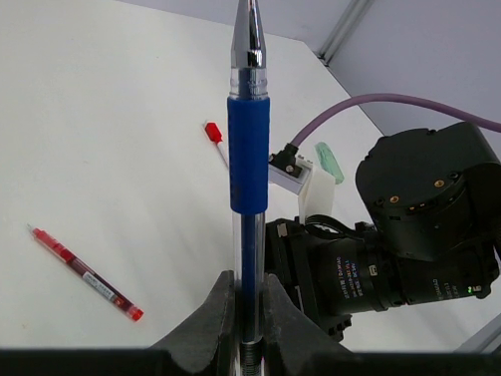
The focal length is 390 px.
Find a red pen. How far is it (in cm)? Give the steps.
Location: (96, 281)
Endpoints: (29, 226), (139, 317)
Span in pixels = sqrt((139 - 29)^2 + (317 - 226)^2) = 143 px
True span ≈ 12.3 cm
Depth = focal length * true span / span in pixels = 390 * 12.3 / 143 = 33.5 cm
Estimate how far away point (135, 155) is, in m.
0.435
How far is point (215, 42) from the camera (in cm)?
69.6
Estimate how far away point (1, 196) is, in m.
0.331
